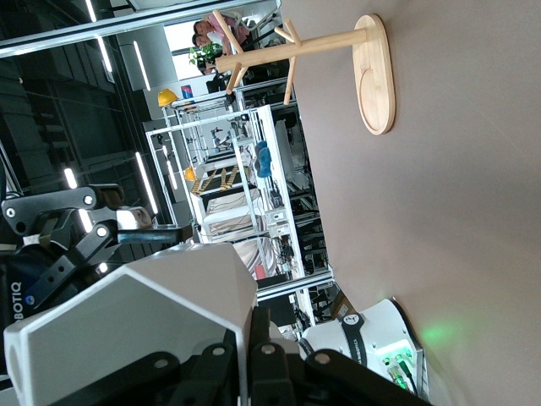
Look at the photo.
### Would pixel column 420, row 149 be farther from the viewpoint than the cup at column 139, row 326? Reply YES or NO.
YES.

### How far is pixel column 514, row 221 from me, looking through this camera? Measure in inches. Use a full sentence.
The distance from the camera to pixel column 514, row 221 is 15.1 inches.

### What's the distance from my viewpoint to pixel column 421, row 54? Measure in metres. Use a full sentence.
In camera coordinates, pixel column 421, row 54 has a depth of 0.484 metres.

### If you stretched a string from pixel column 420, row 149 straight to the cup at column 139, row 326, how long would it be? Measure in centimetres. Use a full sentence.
A straight line from pixel column 420, row 149 to the cup at column 139, row 326 would be 51.6 centimetres long.

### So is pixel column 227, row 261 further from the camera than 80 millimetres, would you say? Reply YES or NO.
YES.

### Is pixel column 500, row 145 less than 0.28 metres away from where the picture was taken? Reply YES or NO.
NO.

